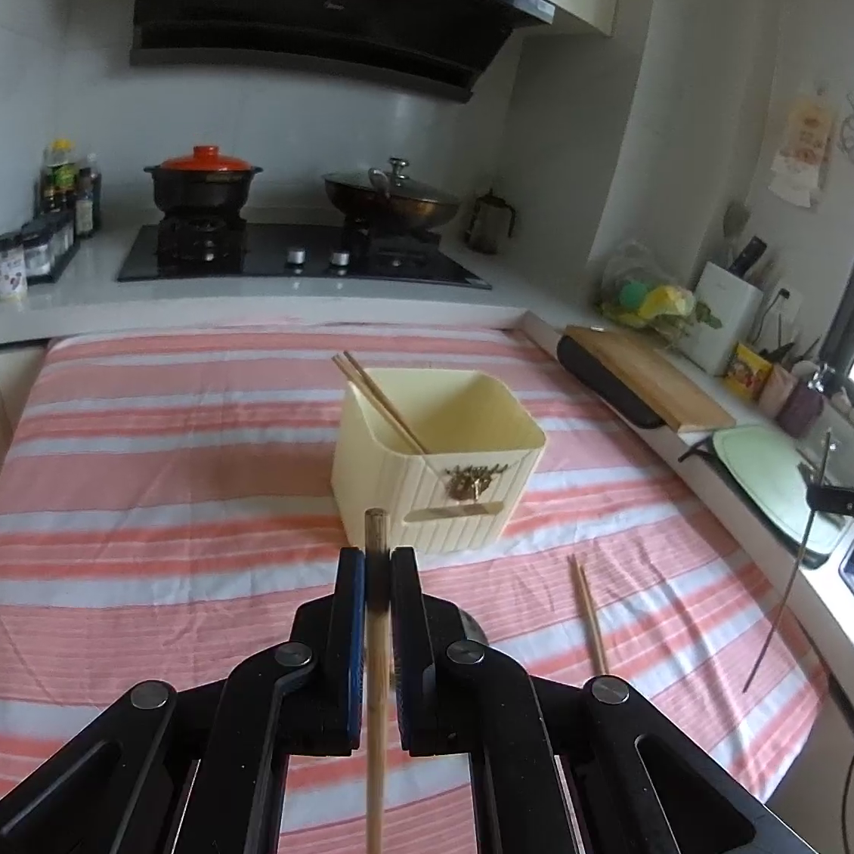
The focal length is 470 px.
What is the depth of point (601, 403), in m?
0.742
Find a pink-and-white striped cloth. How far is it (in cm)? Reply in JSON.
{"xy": [164, 521], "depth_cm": 39.0}
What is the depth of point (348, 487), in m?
0.419
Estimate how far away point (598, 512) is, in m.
0.512
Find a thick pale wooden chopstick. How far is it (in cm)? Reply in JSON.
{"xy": [575, 568], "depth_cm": 43.7}
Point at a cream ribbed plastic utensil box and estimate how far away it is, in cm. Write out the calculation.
Pixel: (466, 418)
Opposite edges: (430, 553), (446, 370)
Apparent size = √((446 − 430)² + (553 − 370)²) = 184 px
True size ≈ 17.6 cm
Distance from the camera = focal length × true size ÷ apparent size = 470 × 17.6 ÷ 184 = 45.0 cm
